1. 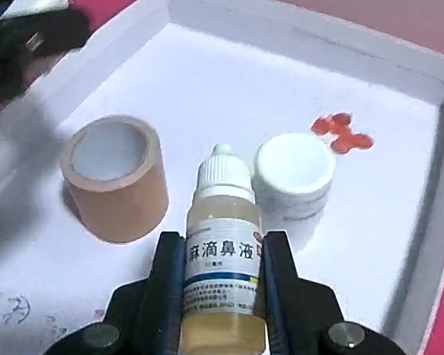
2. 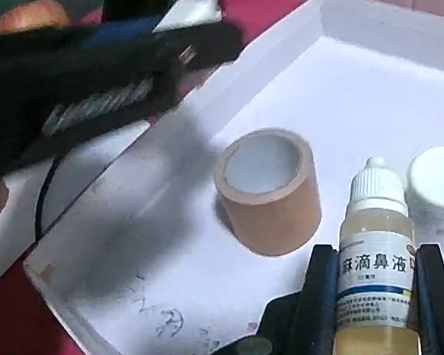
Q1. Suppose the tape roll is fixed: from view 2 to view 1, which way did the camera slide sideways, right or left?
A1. right

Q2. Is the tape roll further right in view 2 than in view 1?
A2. yes

